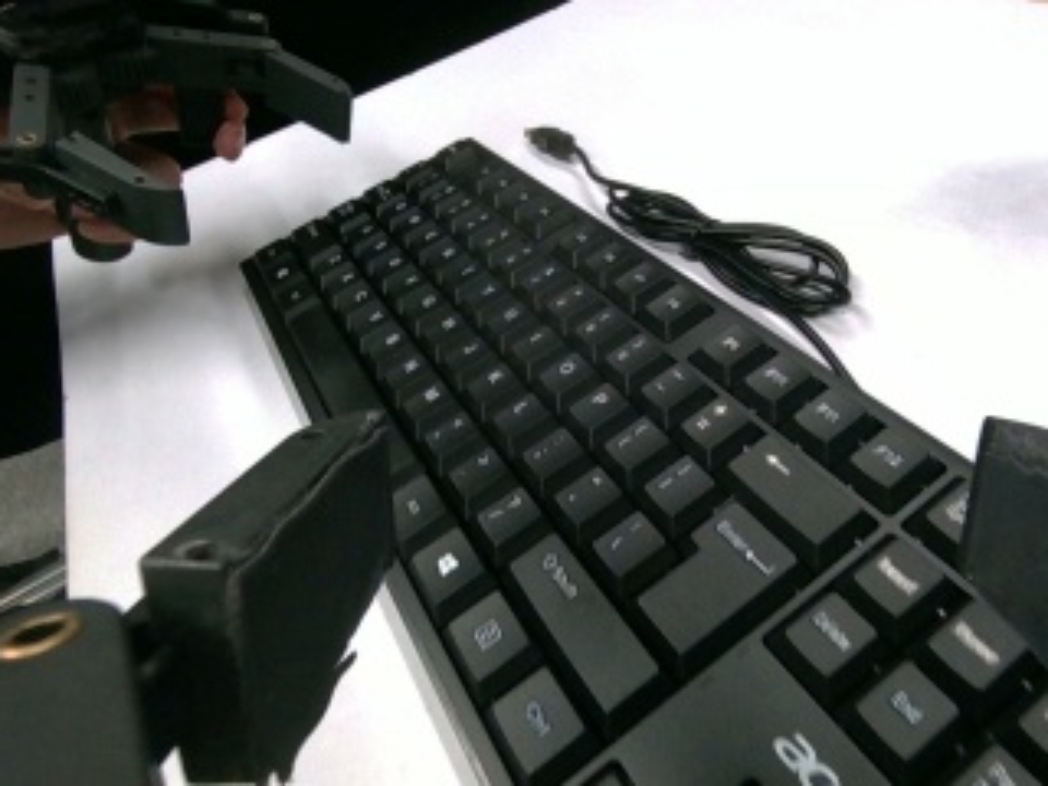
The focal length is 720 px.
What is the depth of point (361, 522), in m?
0.083
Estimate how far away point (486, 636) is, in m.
0.162
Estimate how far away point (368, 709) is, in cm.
17.5
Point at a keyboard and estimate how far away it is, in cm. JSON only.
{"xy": [695, 614], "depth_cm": 15.3}
